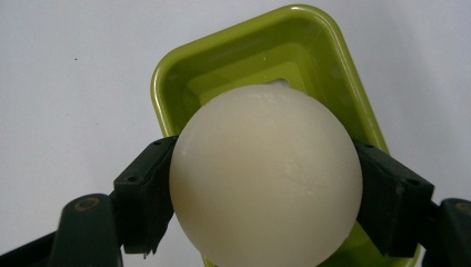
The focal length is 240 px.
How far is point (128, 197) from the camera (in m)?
0.065
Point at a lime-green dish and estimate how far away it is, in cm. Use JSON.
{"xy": [283, 47], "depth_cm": 12.5}
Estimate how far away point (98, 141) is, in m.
0.153
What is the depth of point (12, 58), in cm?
16.4
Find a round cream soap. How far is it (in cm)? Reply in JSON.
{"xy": [266, 170], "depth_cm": 7.2}
